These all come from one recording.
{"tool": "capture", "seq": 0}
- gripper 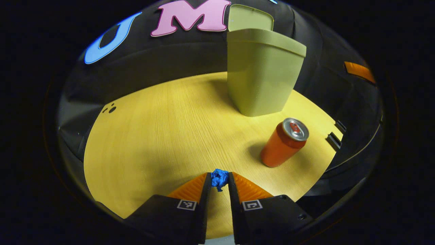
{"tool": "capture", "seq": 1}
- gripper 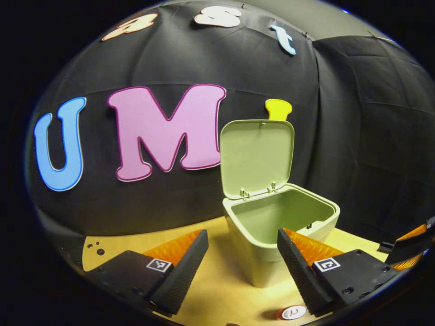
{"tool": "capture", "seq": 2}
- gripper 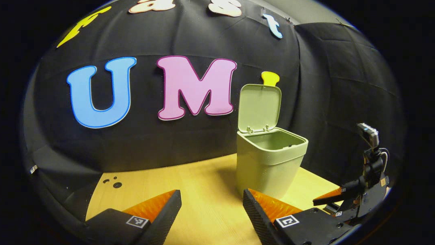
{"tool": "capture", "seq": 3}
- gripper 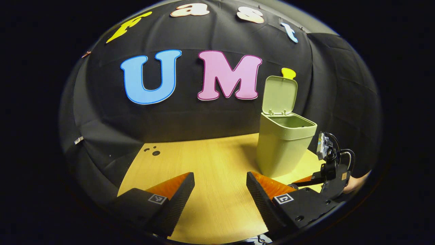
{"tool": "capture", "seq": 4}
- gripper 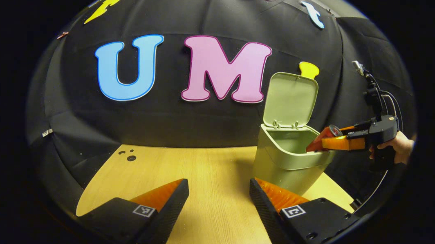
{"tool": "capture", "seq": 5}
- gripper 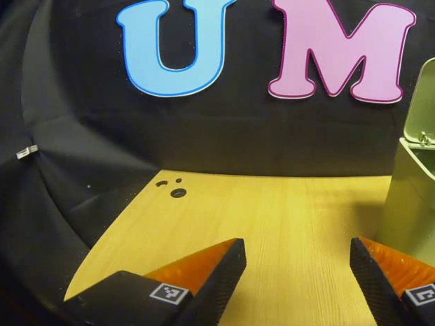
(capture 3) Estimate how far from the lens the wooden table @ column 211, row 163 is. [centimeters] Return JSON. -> {"value_cm": 52.0}
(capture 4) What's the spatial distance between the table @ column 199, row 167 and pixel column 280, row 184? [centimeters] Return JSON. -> {"value_cm": 37.1}
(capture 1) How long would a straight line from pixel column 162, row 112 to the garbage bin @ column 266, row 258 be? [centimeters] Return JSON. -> {"value_cm": 44.0}
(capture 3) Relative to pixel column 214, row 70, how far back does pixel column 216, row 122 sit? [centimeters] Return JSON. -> {"value_cm": 18.2}
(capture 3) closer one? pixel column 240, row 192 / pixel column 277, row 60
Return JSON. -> {"value": "pixel column 240, row 192"}
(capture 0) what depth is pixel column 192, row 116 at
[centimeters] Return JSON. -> {"value_cm": 31.3}
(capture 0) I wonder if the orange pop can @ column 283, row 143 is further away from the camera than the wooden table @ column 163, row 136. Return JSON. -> {"value": false}
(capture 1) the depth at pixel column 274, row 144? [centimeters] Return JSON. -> {"value_cm": 31.9}
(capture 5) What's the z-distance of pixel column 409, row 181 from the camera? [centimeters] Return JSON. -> {"value_cm": 25.9}
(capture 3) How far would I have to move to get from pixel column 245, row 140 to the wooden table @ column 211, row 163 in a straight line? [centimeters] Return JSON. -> {"value_cm": 31.3}
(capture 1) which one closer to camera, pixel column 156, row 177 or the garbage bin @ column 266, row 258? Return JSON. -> {"value": "garbage bin @ column 266, row 258"}
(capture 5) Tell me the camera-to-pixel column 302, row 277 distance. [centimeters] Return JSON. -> {"value_cm": 37.2}
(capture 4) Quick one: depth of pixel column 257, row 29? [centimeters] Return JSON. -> {"value_cm": 38.9}
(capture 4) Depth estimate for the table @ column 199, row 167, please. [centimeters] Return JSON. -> {"value_cm": 54.9}
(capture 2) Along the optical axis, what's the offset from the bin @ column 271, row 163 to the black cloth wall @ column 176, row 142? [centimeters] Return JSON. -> {"value_cm": 28.1}
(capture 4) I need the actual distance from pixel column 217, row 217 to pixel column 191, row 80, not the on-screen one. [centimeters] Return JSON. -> {"value_cm": 55.0}
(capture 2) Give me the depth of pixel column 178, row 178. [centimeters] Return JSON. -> {"value_cm": 54.5}
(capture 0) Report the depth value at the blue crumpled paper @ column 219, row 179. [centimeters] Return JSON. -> {"value_cm": 12.9}
